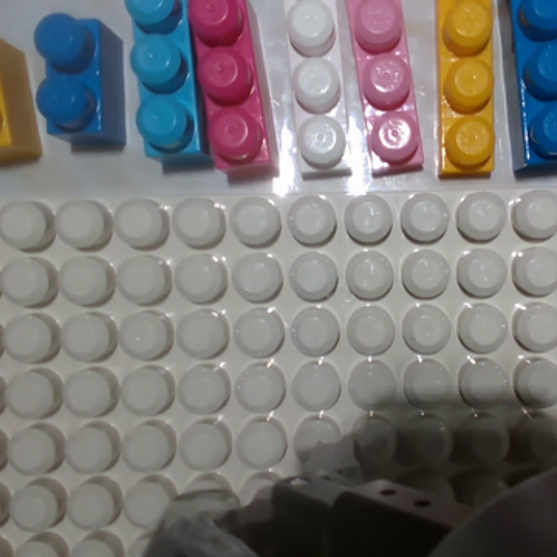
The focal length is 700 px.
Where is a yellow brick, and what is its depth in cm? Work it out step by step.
Pixel: (468, 36)
Opposite edges: (439, 88), (492, 87)
Span in pixels = sqrt((492 - 439)^2 + (88 - 87)^2) = 53 px
Physical span ≈ 2.9 cm
Distance from the camera = focal length * physical span / span in pixels = 700 * 2.9 / 53 = 38.3 cm
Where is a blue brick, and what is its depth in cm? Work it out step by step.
Pixel: (82, 87)
Opposite edges: (43, 80), (122, 78)
Span in pixels = sqrt((122 - 43)^2 + (80 - 78)^2) = 79 px
Physical span ≈ 4.6 cm
Distance from the camera = focal length * physical span / span in pixels = 700 * 4.6 / 79 = 40.8 cm
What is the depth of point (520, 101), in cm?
38.8
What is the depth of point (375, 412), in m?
0.399
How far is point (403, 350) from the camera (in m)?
0.401
